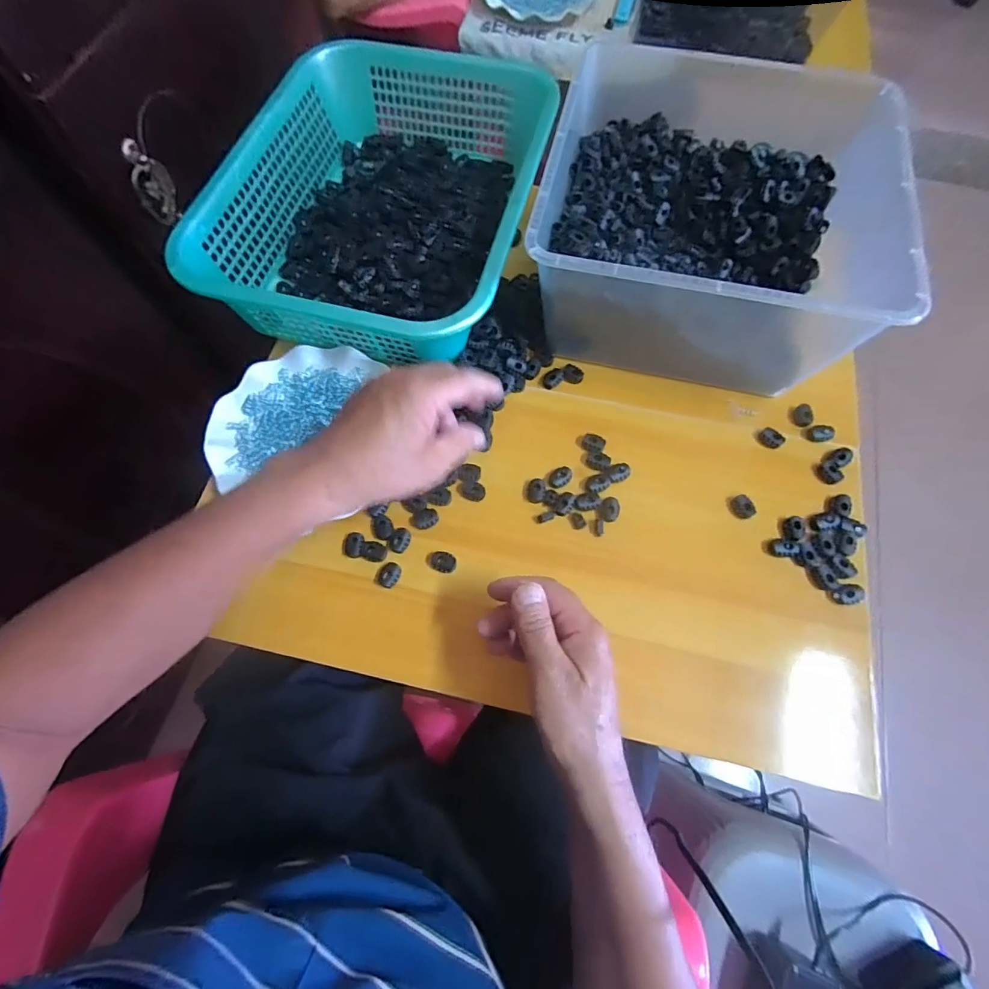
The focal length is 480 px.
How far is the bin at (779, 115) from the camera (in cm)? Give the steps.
Edge pixels: (526, 227), (923, 227)
True size ≈ 38.3 cm
Size in the image = 923 - 526 = 397 px
Distance = focal length * true size / size in the image = 480 * 38.3 / 397 = 46.3 cm
